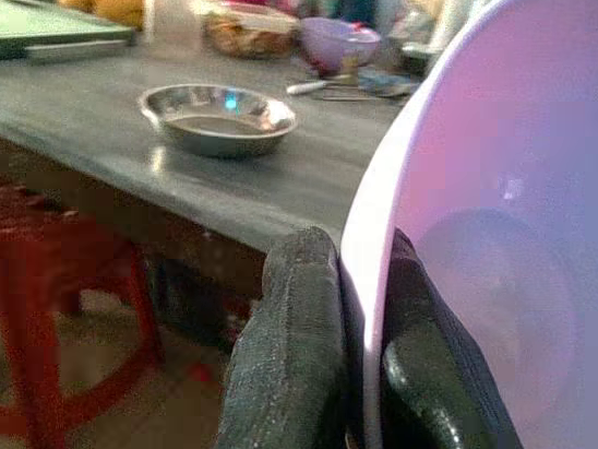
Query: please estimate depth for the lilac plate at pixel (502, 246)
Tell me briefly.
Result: Roughly 5.7 inches from the viewpoint.
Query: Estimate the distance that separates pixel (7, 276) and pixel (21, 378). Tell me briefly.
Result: approx 8.2 inches
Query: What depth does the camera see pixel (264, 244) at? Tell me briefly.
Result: Somewhere near 11.9 inches.
